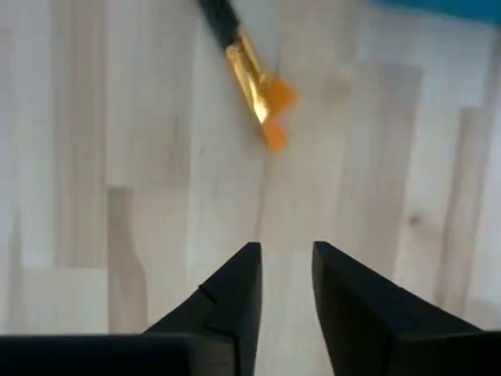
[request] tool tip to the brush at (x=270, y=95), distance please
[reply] 12.0 centimetres
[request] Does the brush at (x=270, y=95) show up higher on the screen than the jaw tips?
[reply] yes
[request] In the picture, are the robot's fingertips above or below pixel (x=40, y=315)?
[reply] above
